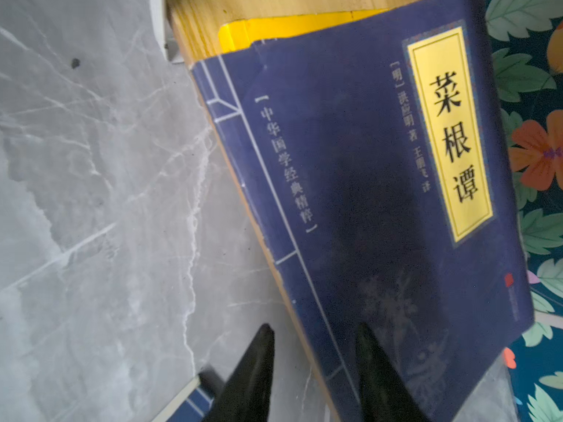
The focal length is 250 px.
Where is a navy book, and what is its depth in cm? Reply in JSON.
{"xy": [356, 118], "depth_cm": 10.2}
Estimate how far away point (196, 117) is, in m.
0.138
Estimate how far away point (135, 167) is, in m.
0.123
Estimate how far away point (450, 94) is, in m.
0.123
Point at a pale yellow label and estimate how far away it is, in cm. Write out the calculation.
Pixel: (437, 54)
Edges: (434, 35), (478, 225)
Apparent size = √((478 − 434)² + (225 − 35)²) = 195 px
Actual size ≈ 9.4 cm
Distance = focal length × actual size ÷ apparent size = 250 × 9.4 ÷ 195 = 12.1 cm
